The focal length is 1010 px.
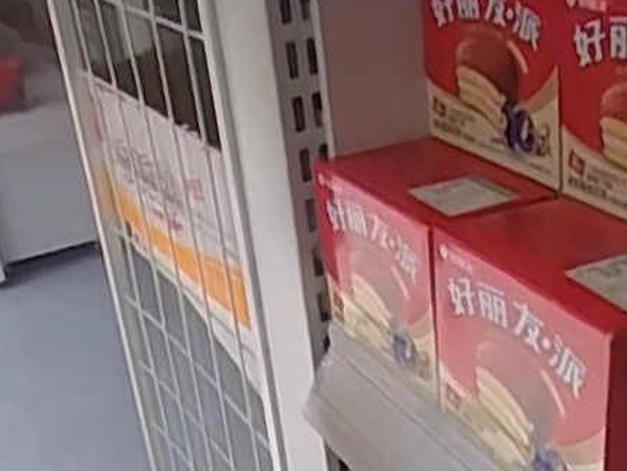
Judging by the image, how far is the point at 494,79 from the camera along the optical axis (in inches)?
17.95

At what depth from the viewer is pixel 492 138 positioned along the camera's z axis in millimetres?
454

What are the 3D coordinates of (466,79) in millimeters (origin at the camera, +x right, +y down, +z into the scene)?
(70, -71, 458)

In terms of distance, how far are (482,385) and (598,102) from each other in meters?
0.116

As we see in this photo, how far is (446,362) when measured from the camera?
1.331 ft

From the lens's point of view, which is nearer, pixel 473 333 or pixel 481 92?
pixel 473 333

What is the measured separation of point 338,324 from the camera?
1.643 feet

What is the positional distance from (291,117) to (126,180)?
12.40 inches

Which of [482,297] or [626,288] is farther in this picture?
[482,297]

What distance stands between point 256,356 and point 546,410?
1.016 feet

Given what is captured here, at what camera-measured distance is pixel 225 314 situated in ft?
2.178

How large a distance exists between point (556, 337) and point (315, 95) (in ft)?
0.670

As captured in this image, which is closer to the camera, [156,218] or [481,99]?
[481,99]

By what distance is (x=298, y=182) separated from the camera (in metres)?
0.493

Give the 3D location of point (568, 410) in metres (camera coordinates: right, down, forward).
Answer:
(0.085, 0.058, 0.329)

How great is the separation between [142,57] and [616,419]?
612mm

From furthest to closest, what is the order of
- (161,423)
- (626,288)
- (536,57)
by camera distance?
(161,423), (536,57), (626,288)

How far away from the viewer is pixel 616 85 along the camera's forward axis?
0.363 metres

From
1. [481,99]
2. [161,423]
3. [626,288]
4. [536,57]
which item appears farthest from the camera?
[161,423]

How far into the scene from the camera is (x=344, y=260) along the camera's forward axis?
1.565 feet

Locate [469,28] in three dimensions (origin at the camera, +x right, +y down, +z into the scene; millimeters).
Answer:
(69, -92, 448)

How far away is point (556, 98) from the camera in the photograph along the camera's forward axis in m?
0.406

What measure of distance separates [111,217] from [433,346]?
435 mm
